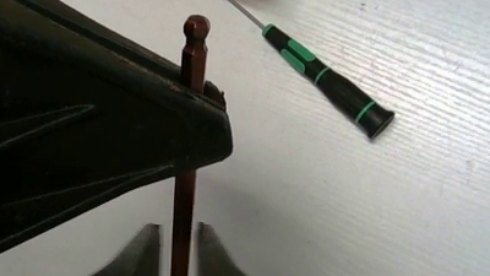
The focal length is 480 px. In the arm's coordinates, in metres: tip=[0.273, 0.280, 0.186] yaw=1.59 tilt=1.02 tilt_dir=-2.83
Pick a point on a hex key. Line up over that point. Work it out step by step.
Hex key: at (183, 203)
Where the gripper would land: (178, 236)
Gap right in the picture: about 0.005 m
Gap up in the picture: about 0.011 m
Picture right, in the arm's axes = (cos(yaw), sin(yaw)) = (cos(1.59), sin(1.59)) = (-0.019, 1.000)
Picture up, in the arm's axes = (-sin(yaw), cos(yaw)) = (-1.000, -0.019)
Move = gap right * picture right + gap up * picture up = 0.005 * (-0.019, 1.000) + 0.011 * (-1.000, -0.019) = (-0.011, 0.005) m
Target = tip + move = (0.273, 0.280) + (-0.011, 0.005) = (0.262, 0.285) m
Length of the move = sqrt((-0.011)^2 + 0.005^2) = 0.012 m
Lined up to begin with (within 0.02 m)? 0.012 < 0.02, so yes
